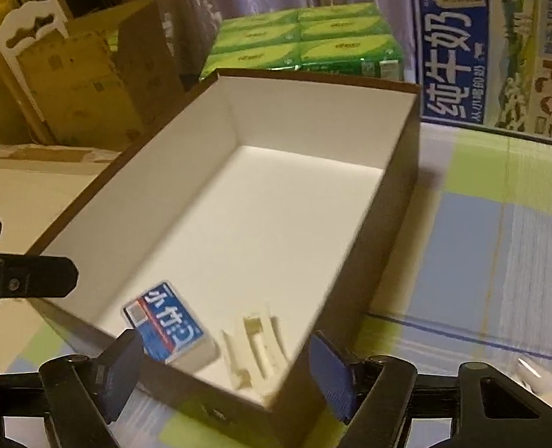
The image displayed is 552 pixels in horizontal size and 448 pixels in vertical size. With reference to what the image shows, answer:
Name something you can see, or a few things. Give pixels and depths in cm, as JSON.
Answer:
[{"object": "cream plastic clip", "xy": [256, 347], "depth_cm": 35.3}, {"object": "blue milk carton", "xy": [522, 49], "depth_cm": 41.2}]

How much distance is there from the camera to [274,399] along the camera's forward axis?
20.1 cm

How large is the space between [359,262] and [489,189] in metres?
0.25

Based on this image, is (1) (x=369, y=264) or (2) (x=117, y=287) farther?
(2) (x=117, y=287)

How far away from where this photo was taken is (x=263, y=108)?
0.51 meters

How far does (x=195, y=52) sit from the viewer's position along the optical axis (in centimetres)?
176.1

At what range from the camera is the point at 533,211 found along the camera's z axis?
16.17 inches

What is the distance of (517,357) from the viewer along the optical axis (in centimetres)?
30.7

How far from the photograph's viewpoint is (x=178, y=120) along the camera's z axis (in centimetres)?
45.5

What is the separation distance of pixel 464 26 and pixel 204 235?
38.4 cm

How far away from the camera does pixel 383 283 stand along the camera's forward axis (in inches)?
15.16

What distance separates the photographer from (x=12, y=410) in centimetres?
7.6

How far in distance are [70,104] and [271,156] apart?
911 millimetres

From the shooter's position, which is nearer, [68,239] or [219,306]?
[68,239]

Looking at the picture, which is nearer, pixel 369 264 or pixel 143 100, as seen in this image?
pixel 369 264

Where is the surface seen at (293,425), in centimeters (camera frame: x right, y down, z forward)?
(1.4, 12.5, 24.9)

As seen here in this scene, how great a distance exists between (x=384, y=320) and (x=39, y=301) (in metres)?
0.28

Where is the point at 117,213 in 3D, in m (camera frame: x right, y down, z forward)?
(-0.154, -0.010, 0.402)
